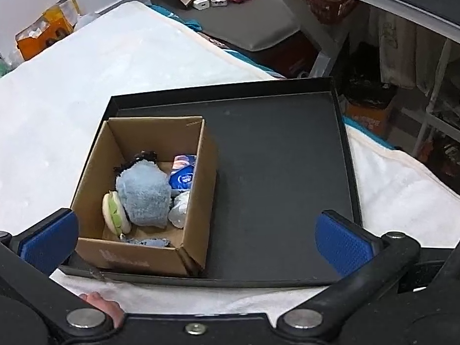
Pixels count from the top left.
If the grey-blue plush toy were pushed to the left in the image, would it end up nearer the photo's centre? No.
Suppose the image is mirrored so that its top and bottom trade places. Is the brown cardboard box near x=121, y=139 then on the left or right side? Left.
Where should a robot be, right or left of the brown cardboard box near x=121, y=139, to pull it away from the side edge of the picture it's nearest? Right.
